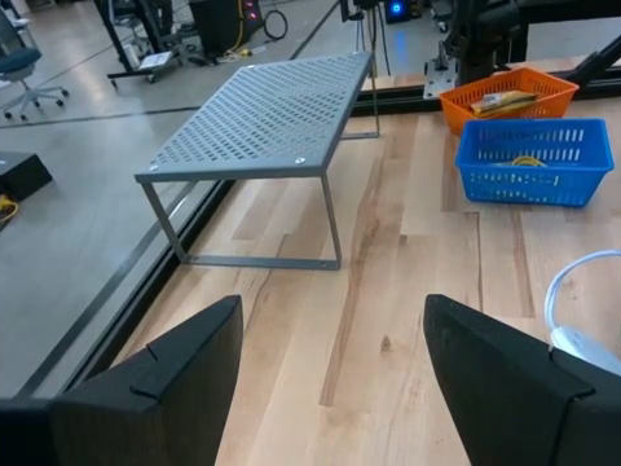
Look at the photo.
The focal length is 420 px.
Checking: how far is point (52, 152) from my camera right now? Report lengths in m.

3.287m

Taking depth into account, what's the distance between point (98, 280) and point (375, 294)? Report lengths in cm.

186.1cm

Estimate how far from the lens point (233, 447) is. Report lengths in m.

0.336m

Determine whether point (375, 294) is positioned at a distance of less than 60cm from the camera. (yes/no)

Yes

